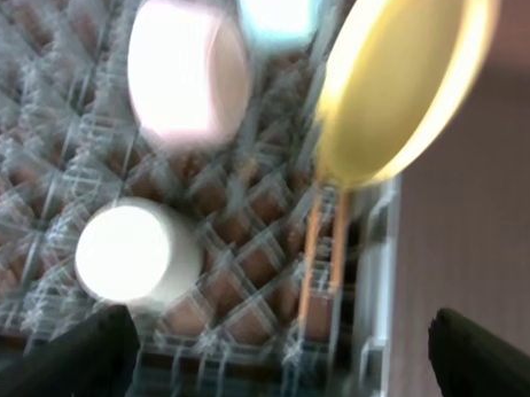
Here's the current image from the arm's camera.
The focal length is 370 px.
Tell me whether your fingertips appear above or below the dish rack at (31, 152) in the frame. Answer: The fingertips appear below the dish rack at (31, 152) in the frame.
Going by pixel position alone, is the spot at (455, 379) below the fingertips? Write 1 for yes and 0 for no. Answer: 1.
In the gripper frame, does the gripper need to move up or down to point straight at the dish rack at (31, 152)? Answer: You'd move down.
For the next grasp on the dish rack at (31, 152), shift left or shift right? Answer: Left!
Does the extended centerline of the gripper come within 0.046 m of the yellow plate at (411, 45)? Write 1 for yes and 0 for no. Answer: 0
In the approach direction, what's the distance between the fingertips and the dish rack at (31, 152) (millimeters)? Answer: 241 mm along the approach axis.
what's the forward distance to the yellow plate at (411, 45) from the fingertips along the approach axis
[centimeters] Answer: 23 cm ahead.
